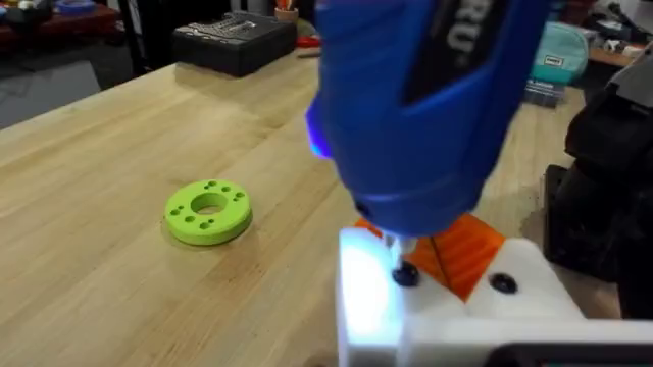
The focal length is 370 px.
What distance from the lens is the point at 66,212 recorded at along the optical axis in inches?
15.80

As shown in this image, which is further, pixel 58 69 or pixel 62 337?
pixel 58 69

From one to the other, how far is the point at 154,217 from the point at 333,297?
214 millimetres

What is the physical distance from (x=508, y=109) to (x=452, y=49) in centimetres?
2.0

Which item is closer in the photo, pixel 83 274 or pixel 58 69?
pixel 83 274

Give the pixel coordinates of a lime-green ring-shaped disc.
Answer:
(209, 212)

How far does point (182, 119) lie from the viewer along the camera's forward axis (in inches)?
22.80

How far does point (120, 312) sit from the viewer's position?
31.2 cm

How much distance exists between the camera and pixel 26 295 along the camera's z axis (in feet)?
1.047

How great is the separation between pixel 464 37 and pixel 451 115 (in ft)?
0.046

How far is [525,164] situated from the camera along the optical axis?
54.7 centimetres

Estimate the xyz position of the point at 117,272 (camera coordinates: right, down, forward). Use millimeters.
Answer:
(-191, 79, 344)

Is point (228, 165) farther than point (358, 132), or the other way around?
point (228, 165)

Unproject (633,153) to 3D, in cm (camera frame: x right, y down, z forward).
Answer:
(27.4, -3.0, 32.9)

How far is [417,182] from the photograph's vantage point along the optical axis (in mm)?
81

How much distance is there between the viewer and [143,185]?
0.446m

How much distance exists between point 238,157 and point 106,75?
2.736 metres

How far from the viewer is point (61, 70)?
1.361 meters
